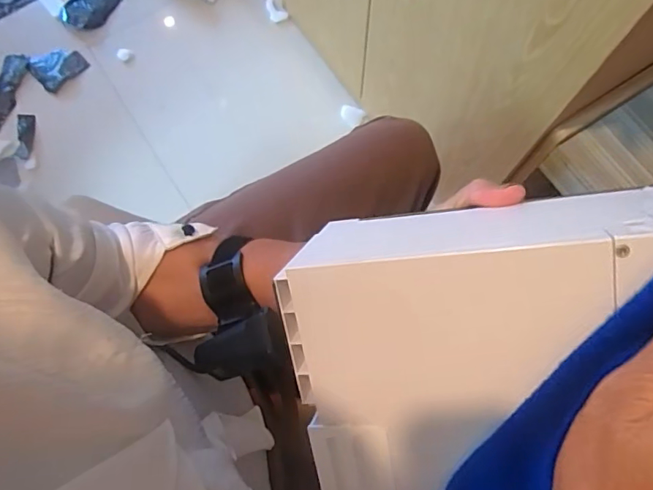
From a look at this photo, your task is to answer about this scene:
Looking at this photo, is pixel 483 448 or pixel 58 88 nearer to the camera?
pixel 483 448

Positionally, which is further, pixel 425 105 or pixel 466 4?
pixel 425 105

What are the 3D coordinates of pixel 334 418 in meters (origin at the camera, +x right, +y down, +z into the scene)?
(0.004, 0.094, 0.265)

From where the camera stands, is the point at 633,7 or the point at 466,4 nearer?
the point at 633,7

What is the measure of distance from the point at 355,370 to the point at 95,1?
133.2 centimetres

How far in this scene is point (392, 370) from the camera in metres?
0.248

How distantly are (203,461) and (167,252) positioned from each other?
157 millimetres

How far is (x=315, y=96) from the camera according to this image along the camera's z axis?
1187 mm

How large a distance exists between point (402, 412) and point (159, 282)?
21.4cm

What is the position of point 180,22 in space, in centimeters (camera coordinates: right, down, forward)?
(-36.2, -55.2, 121.7)

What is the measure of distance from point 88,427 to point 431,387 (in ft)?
0.551

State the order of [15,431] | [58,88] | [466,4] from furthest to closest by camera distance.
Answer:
[58,88] → [466,4] → [15,431]

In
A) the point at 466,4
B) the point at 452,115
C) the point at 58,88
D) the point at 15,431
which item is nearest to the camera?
the point at 15,431

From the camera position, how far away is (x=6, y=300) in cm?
22.3

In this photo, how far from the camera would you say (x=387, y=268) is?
231 millimetres

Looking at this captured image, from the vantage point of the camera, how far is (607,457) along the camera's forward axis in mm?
178

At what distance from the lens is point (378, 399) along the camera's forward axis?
0.254m

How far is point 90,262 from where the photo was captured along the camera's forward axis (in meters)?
0.321

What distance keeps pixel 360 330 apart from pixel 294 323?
0.112 ft

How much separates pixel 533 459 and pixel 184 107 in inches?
45.52

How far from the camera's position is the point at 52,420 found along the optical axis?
0.746 feet

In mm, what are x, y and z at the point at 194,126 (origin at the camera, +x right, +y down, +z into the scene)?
(-322, -289, 1201)

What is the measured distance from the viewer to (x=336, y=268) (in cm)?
23.7
